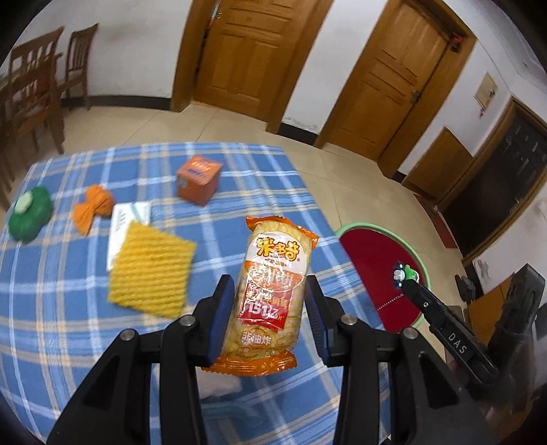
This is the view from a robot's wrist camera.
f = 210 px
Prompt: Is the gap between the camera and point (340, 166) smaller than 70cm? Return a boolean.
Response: false

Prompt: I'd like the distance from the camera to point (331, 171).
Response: 162.5cm

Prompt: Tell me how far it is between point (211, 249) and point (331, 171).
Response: 155.5cm

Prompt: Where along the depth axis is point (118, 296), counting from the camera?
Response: 14.8cm

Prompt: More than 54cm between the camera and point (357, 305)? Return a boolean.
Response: false

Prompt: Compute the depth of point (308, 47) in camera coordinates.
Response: 113.4cm

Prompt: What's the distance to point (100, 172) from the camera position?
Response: 24.6cm

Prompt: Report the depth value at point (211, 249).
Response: 23.7cm

